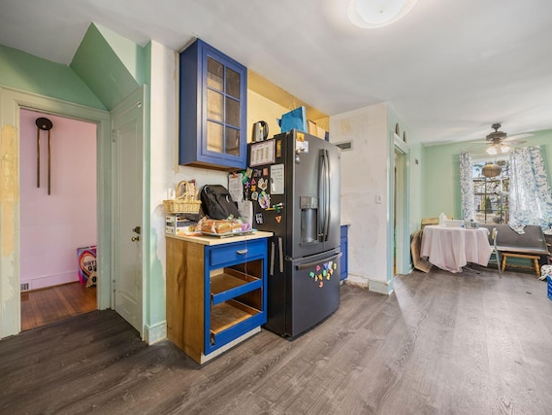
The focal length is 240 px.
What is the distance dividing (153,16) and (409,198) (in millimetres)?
4209

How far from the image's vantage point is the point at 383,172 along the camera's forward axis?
3109mm

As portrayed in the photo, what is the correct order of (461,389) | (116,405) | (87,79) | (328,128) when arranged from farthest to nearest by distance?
1. (328,128)
2. (87,79)
3. (461,389)
4. (116,405)

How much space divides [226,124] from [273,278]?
1435 mm

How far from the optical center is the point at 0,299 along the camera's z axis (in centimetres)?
184

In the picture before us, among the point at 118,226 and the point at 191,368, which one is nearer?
the point at 191,368

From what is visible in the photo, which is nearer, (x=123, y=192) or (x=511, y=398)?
(x=511, y=398)

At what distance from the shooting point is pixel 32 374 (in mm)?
1501

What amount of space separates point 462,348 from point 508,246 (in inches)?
148

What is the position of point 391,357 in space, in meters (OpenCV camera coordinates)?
(0.87, 1.14, 1.83)

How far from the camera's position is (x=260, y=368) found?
1.64 m

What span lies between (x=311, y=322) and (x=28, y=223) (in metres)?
3.68

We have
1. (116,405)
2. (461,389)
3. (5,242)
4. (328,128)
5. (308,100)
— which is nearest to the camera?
(116,405)

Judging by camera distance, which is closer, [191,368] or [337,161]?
[191,368]

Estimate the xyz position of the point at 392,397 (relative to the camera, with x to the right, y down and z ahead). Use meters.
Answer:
(0.69, 1.14, 1.45)

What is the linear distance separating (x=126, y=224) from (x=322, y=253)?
74.4 inches

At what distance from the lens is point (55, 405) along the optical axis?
1.28 meters

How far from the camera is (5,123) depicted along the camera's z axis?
6.09 ft

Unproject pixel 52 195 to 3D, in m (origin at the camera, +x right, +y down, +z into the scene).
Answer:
(-3.02, -0.15, 3.06)

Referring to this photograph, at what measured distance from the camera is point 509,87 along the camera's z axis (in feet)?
9.13

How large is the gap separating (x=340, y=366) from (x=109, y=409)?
1.44m

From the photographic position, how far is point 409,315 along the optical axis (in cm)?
255

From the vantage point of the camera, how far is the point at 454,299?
9.89 ft
